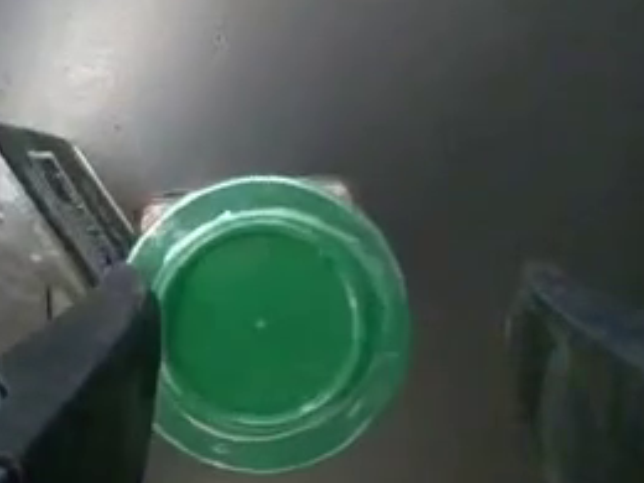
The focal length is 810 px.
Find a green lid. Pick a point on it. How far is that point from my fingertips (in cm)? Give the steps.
Where the fingertips would meet: at (332, 308), depth ~ 11.0 cm
Green lid: at (263, 261), depth ~ 11.1 cm
Ahead = object depth - fingertip depth = 11.1 - 11.0 = 0.1 cm
Right of the fingertips ~ -0.9 cm
Down from the fingertips ~ -0.6 cm
Total distance = sqrt(ahead**2 + right**2 + down**2) = sqrt(0.1**2 + (-0.9)**2 + (-0.6)**2) = 1.1 cm
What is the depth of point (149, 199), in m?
0.226
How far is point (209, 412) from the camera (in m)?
0.113
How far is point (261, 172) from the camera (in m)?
0.228
